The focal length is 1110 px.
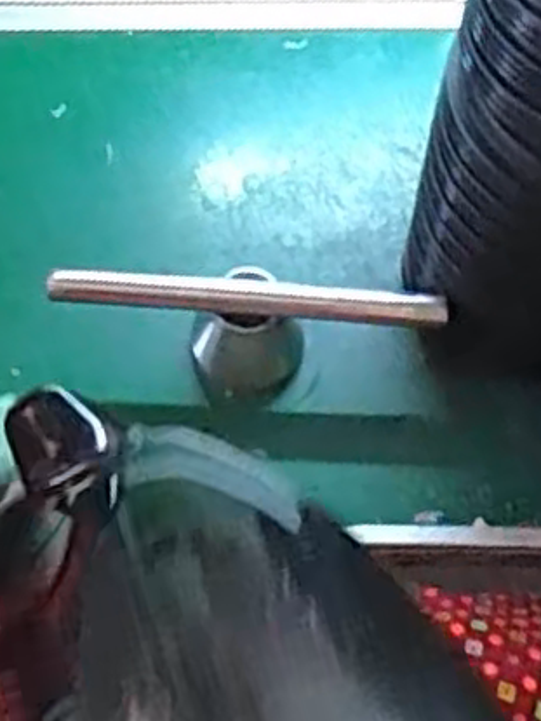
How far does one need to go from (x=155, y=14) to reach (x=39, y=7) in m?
0.078

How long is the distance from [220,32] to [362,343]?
23.8 centimetres

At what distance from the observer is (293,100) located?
0.688 meters

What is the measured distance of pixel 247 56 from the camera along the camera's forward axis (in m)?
0.703

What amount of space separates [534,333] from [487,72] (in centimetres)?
17.9

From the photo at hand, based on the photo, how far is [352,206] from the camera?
0.656 m

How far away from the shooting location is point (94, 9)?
0.718 m

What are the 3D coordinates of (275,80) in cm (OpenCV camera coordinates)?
(0.3, -17.8, 69.5)

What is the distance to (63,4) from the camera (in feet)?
2.353

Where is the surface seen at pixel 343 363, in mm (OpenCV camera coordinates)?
(40, 0, 619)

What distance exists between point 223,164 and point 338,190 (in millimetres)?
72

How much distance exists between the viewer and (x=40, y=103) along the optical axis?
684mm

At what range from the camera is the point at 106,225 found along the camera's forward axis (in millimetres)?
655

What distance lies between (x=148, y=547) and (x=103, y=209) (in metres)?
0.370

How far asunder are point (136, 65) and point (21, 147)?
0.092 m

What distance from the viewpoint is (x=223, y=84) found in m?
0.695

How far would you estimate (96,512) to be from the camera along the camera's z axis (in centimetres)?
31.9

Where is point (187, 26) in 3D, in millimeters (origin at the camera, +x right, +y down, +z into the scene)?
(-55, -221, 718)
